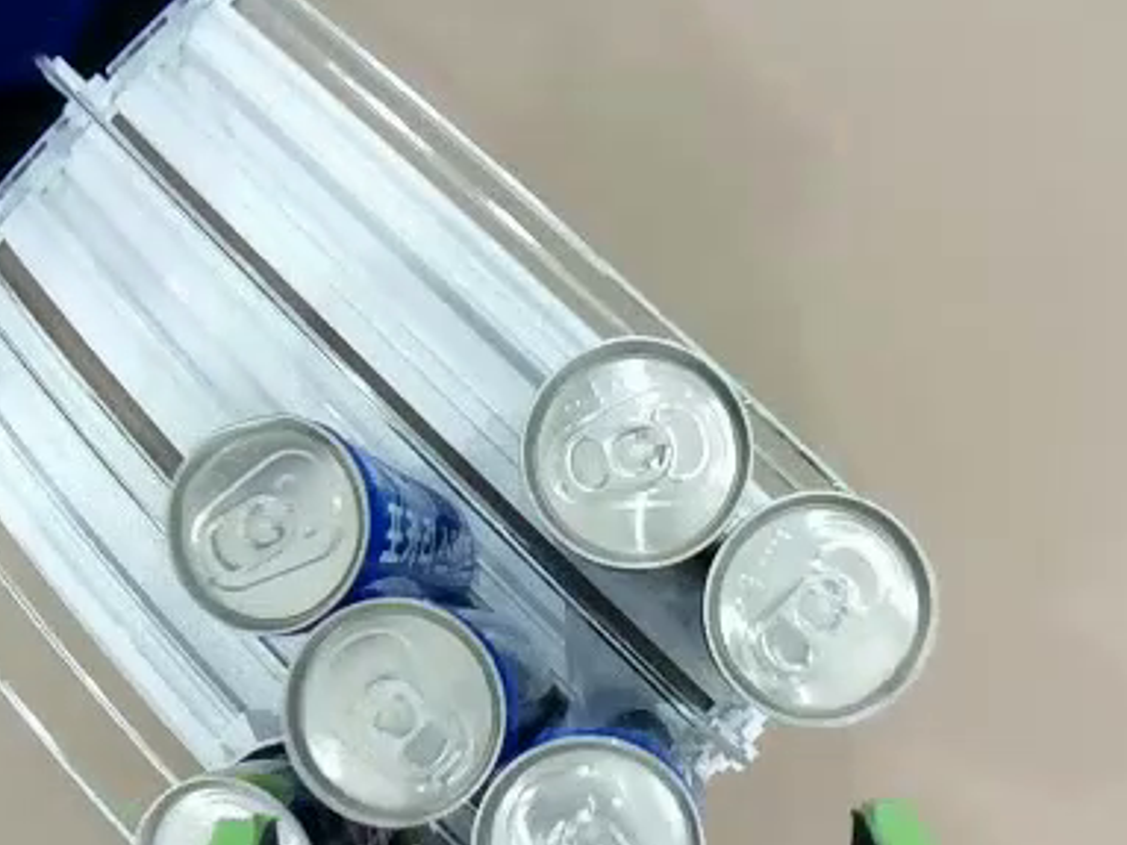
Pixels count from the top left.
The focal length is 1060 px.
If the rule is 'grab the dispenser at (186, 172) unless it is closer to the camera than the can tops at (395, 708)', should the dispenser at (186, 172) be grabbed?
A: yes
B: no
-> A: yes
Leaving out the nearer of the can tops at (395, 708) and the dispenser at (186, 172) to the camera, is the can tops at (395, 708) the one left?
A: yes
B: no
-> B: no
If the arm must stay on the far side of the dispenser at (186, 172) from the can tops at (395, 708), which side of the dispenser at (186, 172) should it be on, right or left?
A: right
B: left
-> B: left
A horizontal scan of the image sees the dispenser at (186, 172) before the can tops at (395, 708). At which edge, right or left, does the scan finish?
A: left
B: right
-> B: right
